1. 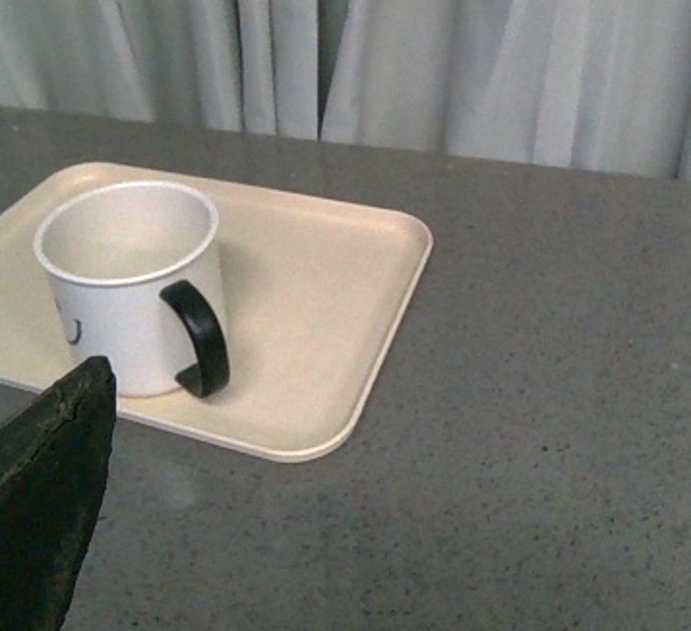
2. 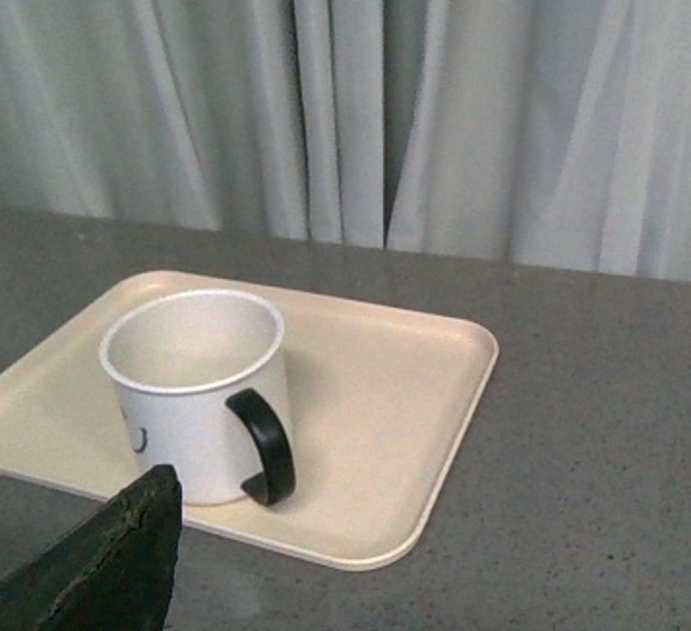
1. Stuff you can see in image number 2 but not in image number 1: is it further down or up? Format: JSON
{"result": "up"}
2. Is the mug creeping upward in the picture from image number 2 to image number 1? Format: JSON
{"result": "yes"}
